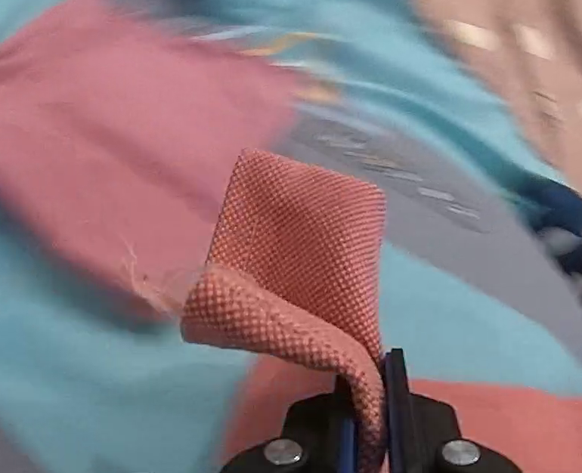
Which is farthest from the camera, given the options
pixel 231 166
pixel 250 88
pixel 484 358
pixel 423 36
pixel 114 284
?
pixel 423 36

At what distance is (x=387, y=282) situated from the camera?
0.297 meters

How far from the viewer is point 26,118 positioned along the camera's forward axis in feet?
0.802

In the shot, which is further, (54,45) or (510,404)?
(54,45)

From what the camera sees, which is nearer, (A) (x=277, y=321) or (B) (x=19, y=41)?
(A) (x=277, y=321)

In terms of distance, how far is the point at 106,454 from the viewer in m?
0.179

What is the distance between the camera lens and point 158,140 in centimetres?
30.2

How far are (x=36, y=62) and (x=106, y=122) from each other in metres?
0.074

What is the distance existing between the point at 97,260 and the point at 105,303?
0.074 ft

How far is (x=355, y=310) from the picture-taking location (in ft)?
0.382

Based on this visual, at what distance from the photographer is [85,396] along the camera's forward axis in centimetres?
19.6

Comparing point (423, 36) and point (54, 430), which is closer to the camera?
point (54, 430)

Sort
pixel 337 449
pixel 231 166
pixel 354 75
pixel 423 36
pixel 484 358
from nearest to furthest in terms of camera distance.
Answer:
1. pixel 337 449
2. pixel 484 358
3. pixel 231 166
4. pixel 354 75
5. pixel 423 36

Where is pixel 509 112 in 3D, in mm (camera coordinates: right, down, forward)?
(296, -174, 573)

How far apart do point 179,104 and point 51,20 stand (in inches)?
5.12

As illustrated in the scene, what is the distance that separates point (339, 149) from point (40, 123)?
9.30 inches

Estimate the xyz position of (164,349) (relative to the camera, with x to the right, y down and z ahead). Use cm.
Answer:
(-6.7, 5.7, 23.0)

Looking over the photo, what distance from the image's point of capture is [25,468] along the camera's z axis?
0.159 meters

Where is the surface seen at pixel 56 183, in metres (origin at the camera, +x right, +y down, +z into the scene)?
(-0.132, -0.029, 0.236)

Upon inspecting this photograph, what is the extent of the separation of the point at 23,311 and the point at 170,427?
9.3cm

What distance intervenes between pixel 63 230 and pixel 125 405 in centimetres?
9.3

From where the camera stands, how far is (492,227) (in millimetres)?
374

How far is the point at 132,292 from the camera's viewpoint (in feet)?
0.749
